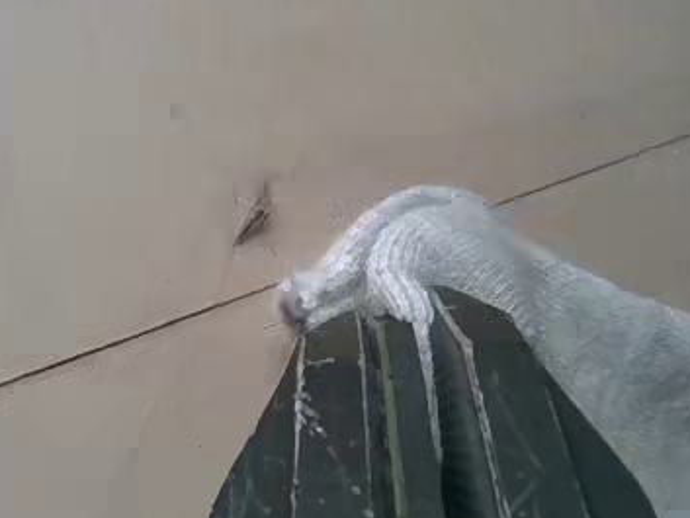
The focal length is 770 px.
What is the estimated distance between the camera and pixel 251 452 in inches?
2.64

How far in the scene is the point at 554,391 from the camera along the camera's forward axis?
0.072 metres

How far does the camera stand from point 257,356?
111mm

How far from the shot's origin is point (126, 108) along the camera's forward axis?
118mm

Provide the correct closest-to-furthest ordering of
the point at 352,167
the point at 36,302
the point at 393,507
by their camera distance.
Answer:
the point at 393,507 → the point at 36,302 → the point at 352,167

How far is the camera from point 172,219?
114mm

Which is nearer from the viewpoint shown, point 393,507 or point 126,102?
point 393,507

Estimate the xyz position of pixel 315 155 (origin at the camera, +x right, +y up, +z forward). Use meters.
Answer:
(-0.005, 0.017, 0.131)

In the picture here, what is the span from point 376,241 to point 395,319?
2.4 cm

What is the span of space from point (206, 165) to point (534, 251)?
0.170 feet

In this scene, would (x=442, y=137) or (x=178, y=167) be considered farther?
(x=442, y=137)

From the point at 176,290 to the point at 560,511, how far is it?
6.5 centimetres

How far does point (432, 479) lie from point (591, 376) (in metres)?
0.061

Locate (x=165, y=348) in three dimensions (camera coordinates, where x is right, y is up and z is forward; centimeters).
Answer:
(-2.5, -1.3, 10.6)

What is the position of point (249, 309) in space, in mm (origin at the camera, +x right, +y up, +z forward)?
(-14, -8, 113)

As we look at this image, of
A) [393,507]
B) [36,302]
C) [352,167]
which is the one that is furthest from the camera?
[352,167]

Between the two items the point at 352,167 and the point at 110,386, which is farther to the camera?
the point at 352,167

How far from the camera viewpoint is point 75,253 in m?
0.105

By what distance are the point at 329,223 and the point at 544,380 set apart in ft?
0.195

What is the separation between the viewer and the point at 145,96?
0.120m

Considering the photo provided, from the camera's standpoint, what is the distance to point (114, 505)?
9.5cm

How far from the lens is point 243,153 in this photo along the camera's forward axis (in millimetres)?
124

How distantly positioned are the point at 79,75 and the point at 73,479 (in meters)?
0.061
